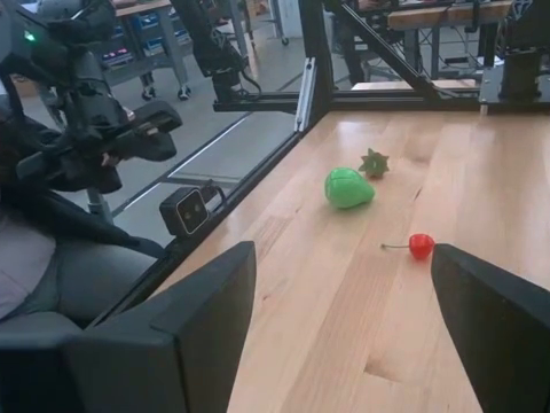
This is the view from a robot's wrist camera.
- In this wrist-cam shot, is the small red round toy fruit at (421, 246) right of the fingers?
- yes
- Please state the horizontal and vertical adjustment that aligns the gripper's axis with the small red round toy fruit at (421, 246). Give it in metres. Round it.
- 0.10 m right, 0.11 m down
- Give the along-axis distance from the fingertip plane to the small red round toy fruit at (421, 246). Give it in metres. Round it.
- 0.23 m
